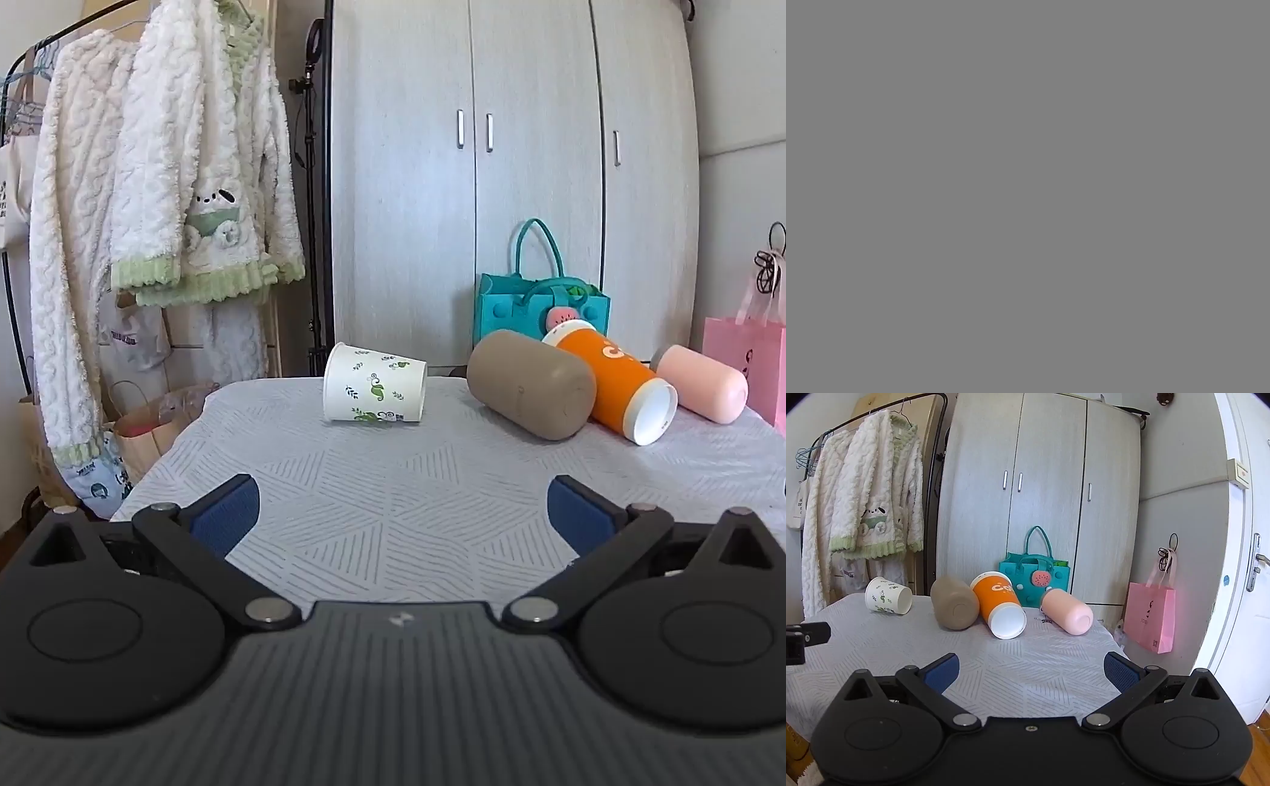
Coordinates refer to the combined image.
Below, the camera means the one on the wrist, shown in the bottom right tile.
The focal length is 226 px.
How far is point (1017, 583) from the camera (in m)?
0.942
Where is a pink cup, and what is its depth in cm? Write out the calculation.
Location: (1067, 611)
Edges: (1058, 625), (1075, 597)
Size in the image = √((1075 − 1058)² + (625 − 597)²) = 33 px
Physical size ≈ 5.9 cm
Depth = focal length × physical size / size in the image = 226 × 5.9 / 33 = 40.4 cm
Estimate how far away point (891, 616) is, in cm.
37.2
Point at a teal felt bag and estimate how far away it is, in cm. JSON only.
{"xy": [1034, 580], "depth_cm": 91.0}
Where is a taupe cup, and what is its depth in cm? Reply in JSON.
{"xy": [954, 603], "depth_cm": 34.0}
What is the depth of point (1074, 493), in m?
1.036
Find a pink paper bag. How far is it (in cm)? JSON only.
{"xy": [1151, 617], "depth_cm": 86.6}
